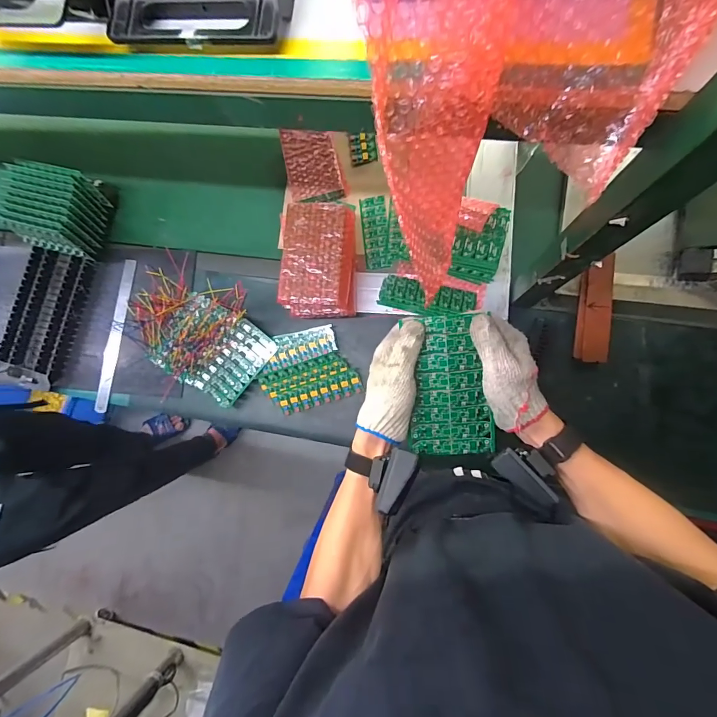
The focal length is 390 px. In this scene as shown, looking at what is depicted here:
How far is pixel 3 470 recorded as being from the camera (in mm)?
754

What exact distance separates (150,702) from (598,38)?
1715 millimetres

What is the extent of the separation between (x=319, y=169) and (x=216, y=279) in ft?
0.969

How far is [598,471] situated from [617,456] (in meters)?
0.355

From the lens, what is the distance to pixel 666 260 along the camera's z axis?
26.75 inches

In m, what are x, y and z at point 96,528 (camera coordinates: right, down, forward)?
(-1.034, 0.673, 1.522)

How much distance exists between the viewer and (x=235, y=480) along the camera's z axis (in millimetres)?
1473

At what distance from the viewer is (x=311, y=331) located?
0.740 meters

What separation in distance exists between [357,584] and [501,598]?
178mm

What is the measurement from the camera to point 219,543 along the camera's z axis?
4.741 ft

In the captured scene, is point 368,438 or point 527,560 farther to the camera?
point 368,438

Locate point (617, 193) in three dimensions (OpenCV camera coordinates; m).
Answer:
(0.227, -0.144, 0.337)

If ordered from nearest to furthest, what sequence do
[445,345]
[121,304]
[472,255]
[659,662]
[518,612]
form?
[659,662]
[518,612]
[445,345]
[472,255]
[121,304]

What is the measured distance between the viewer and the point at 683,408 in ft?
2.204

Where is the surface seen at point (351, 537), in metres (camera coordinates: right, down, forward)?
(-0.007, 0.197, 0.423)

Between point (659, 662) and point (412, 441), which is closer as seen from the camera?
point (659, 662)

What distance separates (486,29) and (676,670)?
0.389 meters

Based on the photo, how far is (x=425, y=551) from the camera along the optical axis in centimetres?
40.8

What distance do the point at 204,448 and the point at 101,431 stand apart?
0.353 metres

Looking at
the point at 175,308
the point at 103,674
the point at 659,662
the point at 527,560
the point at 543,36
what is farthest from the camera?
the point at 103,674

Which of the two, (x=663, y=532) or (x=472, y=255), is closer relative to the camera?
(x=663, y=532)

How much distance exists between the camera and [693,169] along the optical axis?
0.263 meters

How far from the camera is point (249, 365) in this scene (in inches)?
29.17
